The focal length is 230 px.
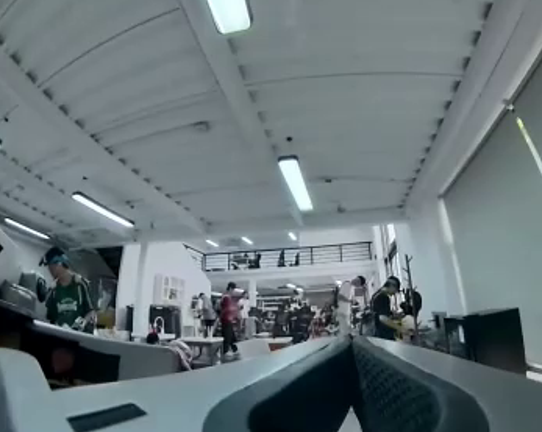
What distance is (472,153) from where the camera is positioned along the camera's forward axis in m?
1.694

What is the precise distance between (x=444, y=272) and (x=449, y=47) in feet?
7.985

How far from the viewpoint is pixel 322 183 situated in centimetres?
306.1

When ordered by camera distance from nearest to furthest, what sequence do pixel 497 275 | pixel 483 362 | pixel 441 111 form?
pixel 483 362 < pixel 497 275 < pixel 441 111

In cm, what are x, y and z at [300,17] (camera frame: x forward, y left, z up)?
(125.7, -9.1, 124.5)

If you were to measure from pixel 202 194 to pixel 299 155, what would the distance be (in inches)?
60.07

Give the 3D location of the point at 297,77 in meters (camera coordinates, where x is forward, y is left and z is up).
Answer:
(1.681, -0.145, 1.060)

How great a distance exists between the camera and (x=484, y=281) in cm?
161.9

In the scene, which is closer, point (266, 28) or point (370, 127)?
point (266, 28)

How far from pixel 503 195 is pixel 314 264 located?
3.469m

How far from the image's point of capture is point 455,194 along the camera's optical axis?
2.180 meters

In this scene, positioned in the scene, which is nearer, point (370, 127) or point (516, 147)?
point (516, 147)

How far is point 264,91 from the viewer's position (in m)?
1.845

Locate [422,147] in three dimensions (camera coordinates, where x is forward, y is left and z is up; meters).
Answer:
(2.231, -1.659, 0.821)

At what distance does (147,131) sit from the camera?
2.329 m

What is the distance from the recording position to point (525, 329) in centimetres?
99.2

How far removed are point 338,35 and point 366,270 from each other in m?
3.796

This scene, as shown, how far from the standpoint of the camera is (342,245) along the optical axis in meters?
4.403

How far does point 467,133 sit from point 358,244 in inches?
120.41

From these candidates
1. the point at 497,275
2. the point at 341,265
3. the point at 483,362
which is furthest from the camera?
the point at 341,265

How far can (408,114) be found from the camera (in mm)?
1835

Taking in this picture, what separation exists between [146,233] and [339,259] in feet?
11.866

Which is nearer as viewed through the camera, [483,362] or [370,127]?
[483,362]
